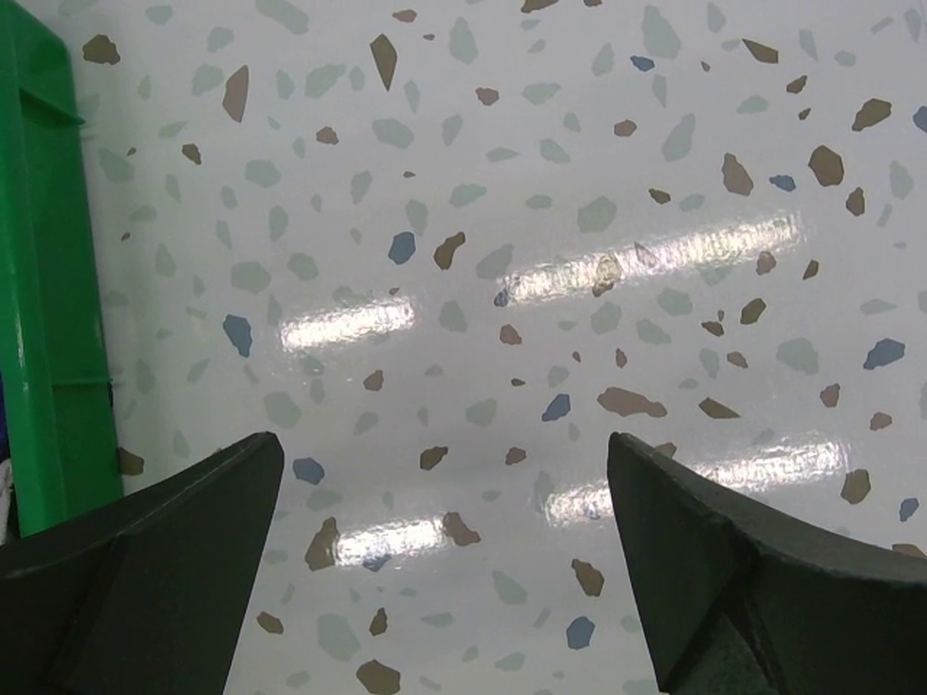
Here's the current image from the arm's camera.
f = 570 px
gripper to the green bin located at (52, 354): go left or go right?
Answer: left
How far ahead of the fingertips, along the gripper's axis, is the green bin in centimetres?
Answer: 7.4
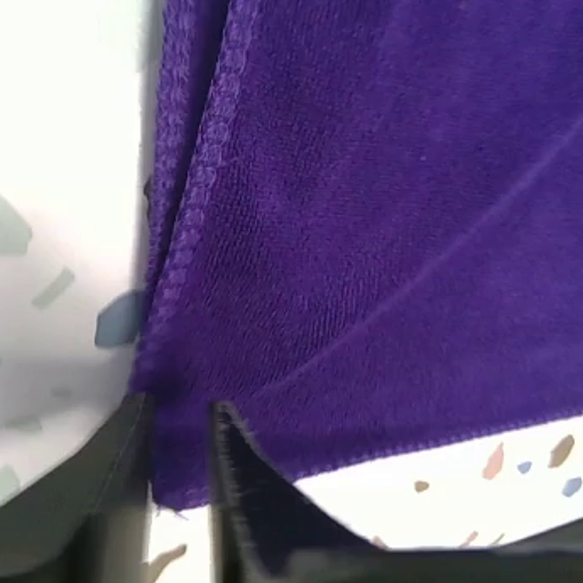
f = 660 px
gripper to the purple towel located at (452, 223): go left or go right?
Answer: right
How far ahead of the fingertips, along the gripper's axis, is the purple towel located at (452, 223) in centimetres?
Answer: 4.9
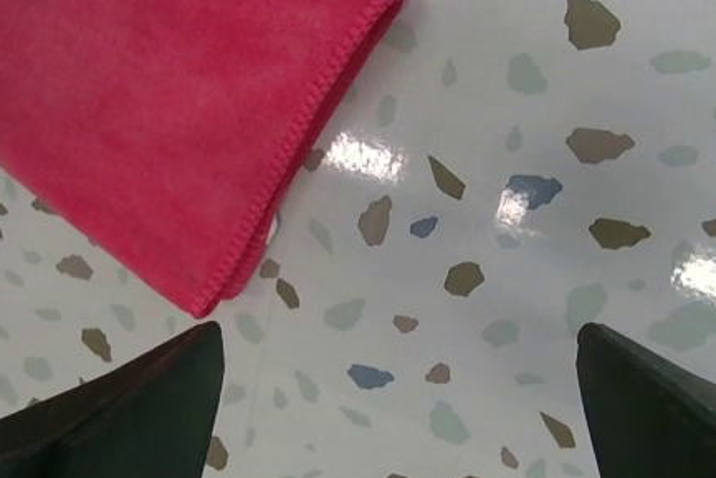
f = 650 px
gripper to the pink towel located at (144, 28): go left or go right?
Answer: left
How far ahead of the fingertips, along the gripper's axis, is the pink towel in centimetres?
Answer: 13.3
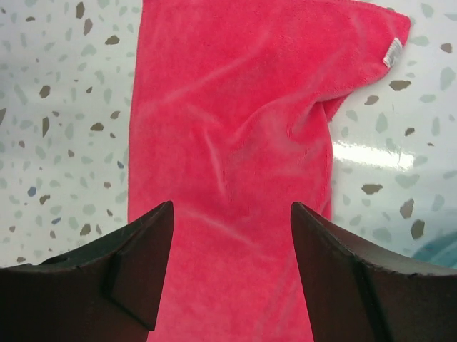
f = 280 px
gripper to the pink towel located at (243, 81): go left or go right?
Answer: right
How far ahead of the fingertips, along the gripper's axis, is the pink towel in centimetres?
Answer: 19.2
